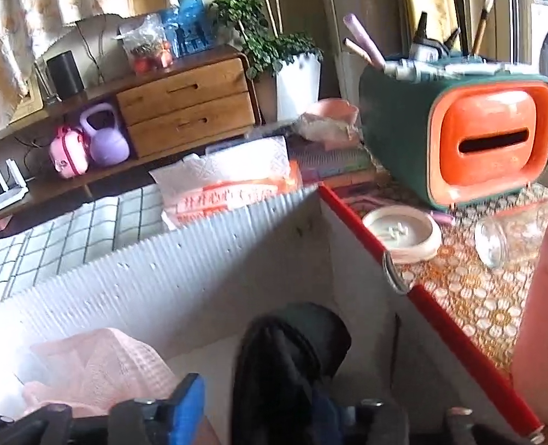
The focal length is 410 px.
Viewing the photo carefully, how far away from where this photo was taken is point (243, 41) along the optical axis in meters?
1.497

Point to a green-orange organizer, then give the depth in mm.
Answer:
[460, 136], 329 mm

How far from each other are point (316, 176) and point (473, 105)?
6.81 inches

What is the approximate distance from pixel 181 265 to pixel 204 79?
131.9cm

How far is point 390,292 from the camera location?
194 mm

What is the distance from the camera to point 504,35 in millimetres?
1157

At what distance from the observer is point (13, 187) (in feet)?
5.184

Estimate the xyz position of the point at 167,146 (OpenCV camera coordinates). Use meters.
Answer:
(-0.408, -0.305, 1.530)

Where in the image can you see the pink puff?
(99, 365)

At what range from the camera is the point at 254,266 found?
0.273 m

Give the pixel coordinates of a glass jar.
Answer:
[490, 242]

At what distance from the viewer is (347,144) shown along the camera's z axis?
0.426 m

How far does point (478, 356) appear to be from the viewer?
0.450ft

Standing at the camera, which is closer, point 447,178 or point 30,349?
point 30,349

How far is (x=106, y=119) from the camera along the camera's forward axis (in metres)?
1.478

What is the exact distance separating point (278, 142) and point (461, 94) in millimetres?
163

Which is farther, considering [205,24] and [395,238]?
[205,24]

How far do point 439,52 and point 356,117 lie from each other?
0.126m

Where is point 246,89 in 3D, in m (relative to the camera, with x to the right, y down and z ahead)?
(-0.100, -0.509, 1.493)

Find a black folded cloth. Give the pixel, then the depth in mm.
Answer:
(285, 376), 139 mm

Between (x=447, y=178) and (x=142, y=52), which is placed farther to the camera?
(x=142, y=52)
